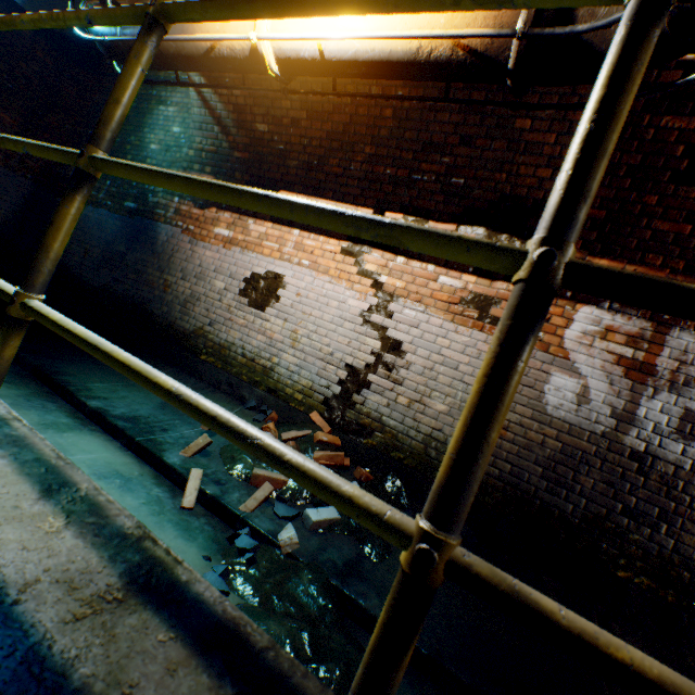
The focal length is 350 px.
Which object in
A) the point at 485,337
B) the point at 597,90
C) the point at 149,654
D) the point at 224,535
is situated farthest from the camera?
the point at 485,337

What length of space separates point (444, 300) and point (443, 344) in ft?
1.59

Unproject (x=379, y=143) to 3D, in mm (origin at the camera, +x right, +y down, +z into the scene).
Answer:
(366, -2329, 3975)

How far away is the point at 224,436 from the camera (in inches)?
26.2

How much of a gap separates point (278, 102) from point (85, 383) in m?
4.06

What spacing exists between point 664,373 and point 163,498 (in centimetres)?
419

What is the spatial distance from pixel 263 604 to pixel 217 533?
0.65 m

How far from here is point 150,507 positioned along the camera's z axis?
94.7 inches

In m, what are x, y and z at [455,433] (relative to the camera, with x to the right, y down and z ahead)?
(0.17, 0.13, 0.53)

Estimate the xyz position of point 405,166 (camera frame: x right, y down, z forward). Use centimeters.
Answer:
(65, -203, 391)

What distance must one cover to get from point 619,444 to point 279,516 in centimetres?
294

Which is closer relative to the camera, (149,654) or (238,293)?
(149,654)

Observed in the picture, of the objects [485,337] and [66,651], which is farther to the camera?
[485,337]

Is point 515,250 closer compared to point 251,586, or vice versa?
point 515,250

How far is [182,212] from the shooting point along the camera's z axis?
549 centimetres

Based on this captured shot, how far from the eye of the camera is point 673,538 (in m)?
2.78

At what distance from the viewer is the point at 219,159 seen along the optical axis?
517 cm

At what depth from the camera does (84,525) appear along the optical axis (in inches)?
25.0

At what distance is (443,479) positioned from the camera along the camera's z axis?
1.68 feet

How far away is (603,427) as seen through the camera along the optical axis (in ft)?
10.1

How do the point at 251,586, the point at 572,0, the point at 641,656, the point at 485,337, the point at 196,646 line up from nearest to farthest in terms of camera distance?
the point at 641,656
the point at 196,646
the point at 572,0
the point at 251,586
the point at 485,337

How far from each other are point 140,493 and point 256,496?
0.82 meters

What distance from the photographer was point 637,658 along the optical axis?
41 centimetres
